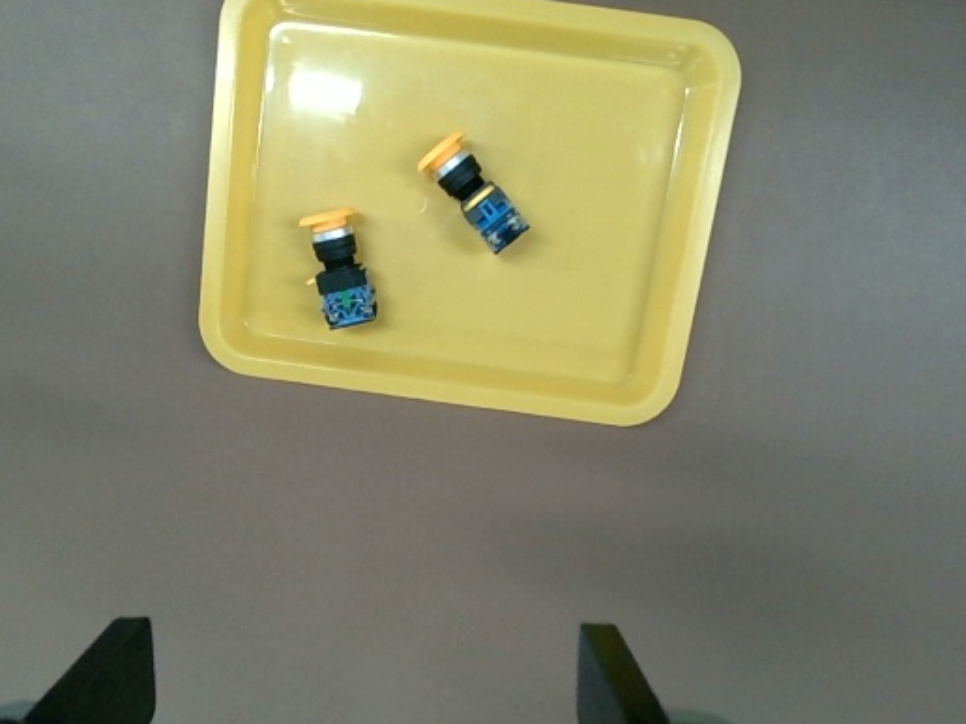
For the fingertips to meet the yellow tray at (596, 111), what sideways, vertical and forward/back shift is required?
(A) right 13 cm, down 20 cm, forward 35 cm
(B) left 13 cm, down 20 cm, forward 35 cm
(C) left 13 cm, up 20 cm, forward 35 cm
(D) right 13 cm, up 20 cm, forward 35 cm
D
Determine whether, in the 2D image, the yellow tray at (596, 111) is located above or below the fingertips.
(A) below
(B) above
B
